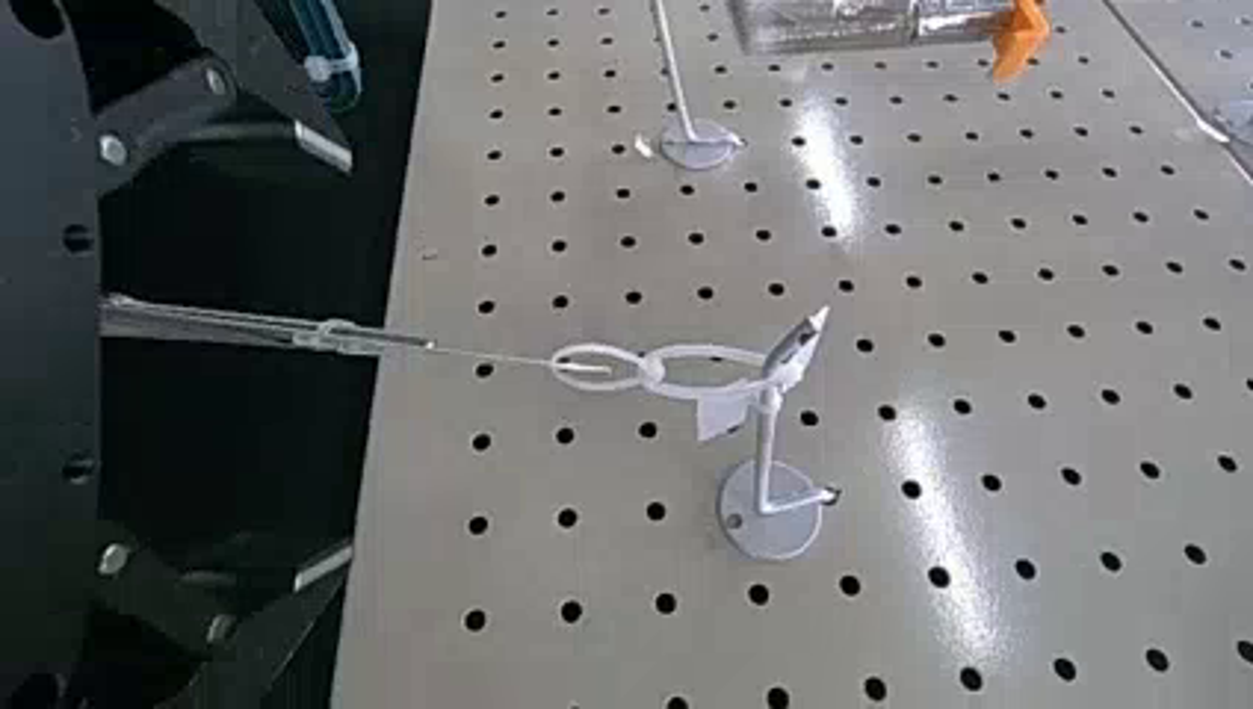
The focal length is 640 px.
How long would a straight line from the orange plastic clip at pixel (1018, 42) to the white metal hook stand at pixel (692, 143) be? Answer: 13.5 centimetres
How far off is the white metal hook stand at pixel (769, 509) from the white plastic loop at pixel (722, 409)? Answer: 7.1 centimetres
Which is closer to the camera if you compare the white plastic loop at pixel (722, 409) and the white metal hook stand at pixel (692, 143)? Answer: The white plastic loop
